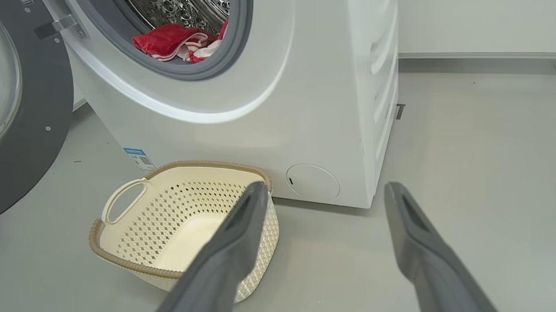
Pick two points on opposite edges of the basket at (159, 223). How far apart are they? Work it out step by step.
Actual size ~ 23.6 cm
Edges: (118, 265), (221, 162)
Size in the image = sqrt((221 - 118)**2 + (265 - 162)**2) = 146 px
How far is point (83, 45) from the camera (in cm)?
50.8
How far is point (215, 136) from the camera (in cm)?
54.7
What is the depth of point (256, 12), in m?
0.381
